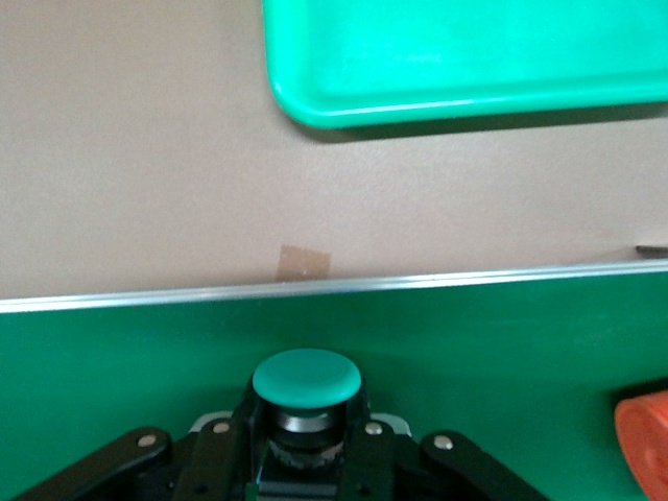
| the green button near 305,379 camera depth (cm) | 14 |
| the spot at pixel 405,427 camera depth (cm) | 15 |
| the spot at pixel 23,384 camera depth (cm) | 17 |
